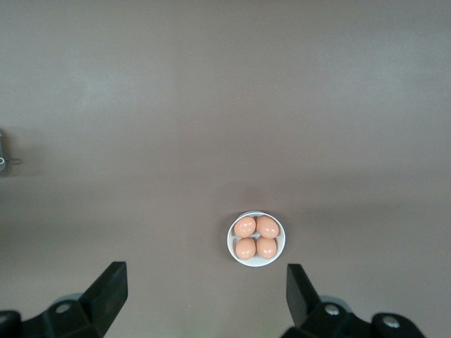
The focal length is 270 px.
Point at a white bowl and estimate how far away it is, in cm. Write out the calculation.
Pixel: (257, 260)
Edge pixels: (227, 239), (285, 239)
Size in the image = 285 − 227 = 58 px
Physical size ≈ 11.8 cm
Distance = focal length × physical size ÷ size in the image = 270 × 11.8 ÷ 58 = 54.9 cm
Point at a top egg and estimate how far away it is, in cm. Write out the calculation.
Pixel: (244, 227)
Edge pixels: (237, 235), (253, 219)
Size in the image = √((253 − 237)² + (235 − 219)²) = 23 px
Physical size ≈ 4.8 cm
Distance = focal length × physical size ÷ size in the image = 270 × 4.8 ÷ 23 = 56.3 cm
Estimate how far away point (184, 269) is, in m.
0.613
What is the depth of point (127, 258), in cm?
60.7
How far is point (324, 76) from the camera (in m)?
0.537
